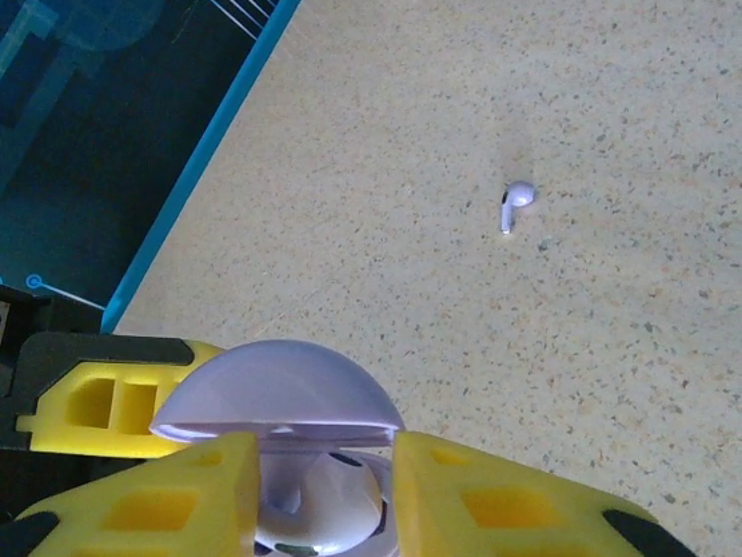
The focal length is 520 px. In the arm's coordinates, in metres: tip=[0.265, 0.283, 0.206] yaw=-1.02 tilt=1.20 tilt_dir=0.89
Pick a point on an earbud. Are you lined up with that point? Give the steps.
Earbud: pixel (336, 517)
Where the gripper would land if lowered straight down: (324, 457)
Gap right in the picture ≈ -0.001 m
Gap up in the picture ≈ -0.010 m
Picture right, in the arm's axes = (cos(yaw), sin(yaw)) = (cos(-1.02), sin(-1.02)) = (0.523, -0.852)
Picture up, in the arm's axes = (-sin(yaw), cos(yaw)) = (0.852, 0.523)
Move = gap right × picture right + gap up × picture up = -0.001 × (0.523, -0.852) + (-0.010) × (0.852, 0.523) = (-0.009, -0.004) m
Goal = tip + move = (0.265, 0.283) + (-0.009, -0.004) = (0.256, 0.279) m
Length of the move = √((-0.009)² + (-0.004)²) = 0.010 m
Lined up (within 0.02 m)? 0.010 < 0.02, so yes
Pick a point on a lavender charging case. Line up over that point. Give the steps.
Lavender charging case: pixel (290, 392)
Where the gripper would land if lowered straight down: (324, 457)
Gap right in the picture ≈ 0.002 m
Gap up in the picture ≈ 0.008 m
Picture right, in the arm's axes = (cos(yaw), sin(yaw)) = (cos(-1.02), sin(-1.02)) = (0.523, -0.852)
Picture up, in the arm's axes = (-sin(yaw), cos(yaw)) = (0.852, 0.523)
Move = gap right × picture right + gap up × picture up = 0.002 × (0.523, -0.852) + 0.008 × (0.852, 0.523) = (0.008, 0.002) m
Goal = tip + move = (0.265, 0.283) + (0.008, 0.002) = (0.273, 0.285) m
Length of the move = √(0.008² + 0.002²) = 0.008 m
Lined up already (within 0.02 m)? 0.008 < 0.02, so yes
